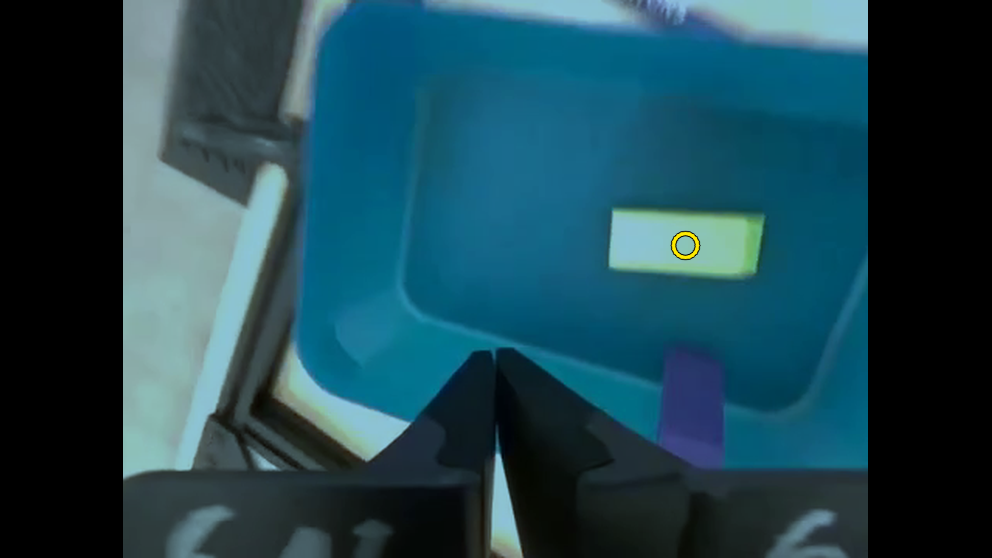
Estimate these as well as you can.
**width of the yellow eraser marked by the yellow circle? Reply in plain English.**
2.3 cm or so.

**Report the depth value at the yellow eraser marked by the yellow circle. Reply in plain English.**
Approximately 17.7 cm.

